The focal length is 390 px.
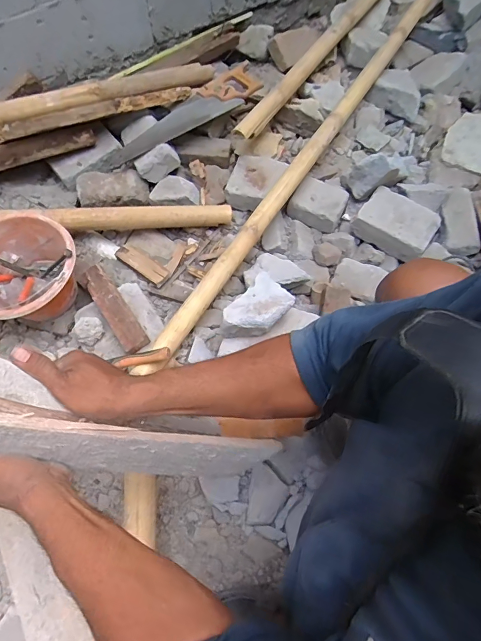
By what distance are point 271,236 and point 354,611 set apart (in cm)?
94.5

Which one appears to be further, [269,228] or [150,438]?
[269,228]

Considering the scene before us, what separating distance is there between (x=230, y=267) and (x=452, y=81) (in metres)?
1.035

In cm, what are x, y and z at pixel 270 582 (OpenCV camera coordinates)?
(5.8, 49.7, 73.9)

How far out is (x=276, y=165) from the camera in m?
1.099

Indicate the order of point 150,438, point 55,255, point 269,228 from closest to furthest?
point 150,438
point 55,255
point 269,228

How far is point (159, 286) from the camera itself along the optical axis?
102.0 centimetres

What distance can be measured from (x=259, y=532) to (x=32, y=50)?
131.4 centimetres

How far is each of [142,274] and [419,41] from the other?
4.226 feet

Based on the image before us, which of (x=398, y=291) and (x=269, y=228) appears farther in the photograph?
(x=269, y=228)

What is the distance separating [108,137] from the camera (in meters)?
1.143

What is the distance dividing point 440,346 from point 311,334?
231mm

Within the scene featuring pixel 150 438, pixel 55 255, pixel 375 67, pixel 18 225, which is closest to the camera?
pixel 150 438

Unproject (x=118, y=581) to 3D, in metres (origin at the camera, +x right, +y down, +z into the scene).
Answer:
(-0.113, 0.242, 0.361)

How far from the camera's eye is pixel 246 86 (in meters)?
1.114

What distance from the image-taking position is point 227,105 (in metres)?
1.101

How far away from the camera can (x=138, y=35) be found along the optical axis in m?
1.168

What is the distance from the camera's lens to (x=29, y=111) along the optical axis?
1.029m

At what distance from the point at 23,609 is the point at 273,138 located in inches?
49.99

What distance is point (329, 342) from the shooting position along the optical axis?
0.439m

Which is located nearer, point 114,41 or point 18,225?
point 18,225

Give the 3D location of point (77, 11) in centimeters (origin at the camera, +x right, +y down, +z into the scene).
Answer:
(-43.3, -81.9, 103.4)

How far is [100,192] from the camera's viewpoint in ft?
3.513
